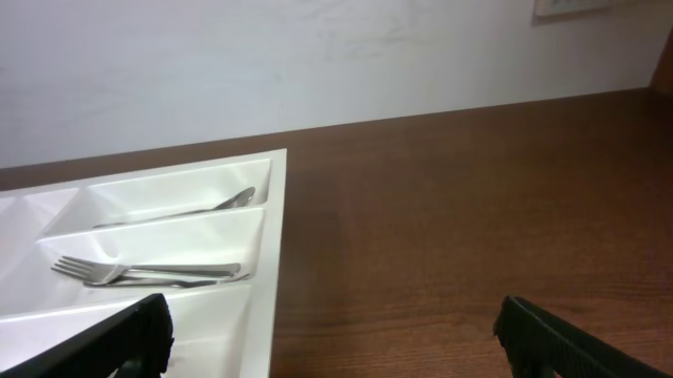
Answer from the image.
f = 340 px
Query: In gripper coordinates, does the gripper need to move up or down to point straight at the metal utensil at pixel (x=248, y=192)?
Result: down
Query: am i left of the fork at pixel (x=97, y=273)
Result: No.
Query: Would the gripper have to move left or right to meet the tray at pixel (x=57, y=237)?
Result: left
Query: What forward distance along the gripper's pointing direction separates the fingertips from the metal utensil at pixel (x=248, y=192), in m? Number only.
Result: 0.322
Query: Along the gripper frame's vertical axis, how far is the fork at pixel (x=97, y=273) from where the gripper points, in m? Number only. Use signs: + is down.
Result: 0.161
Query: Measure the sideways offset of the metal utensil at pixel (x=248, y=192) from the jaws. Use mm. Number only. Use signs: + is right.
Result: -111
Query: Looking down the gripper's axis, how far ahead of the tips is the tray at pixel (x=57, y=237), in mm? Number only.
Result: 227
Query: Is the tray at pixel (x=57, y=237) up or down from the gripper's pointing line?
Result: down
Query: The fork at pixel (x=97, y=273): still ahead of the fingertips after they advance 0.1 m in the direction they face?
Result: Yes.
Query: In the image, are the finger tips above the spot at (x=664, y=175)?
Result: No.
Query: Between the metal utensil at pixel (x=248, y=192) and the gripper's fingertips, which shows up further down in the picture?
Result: The gripper's fingertips.
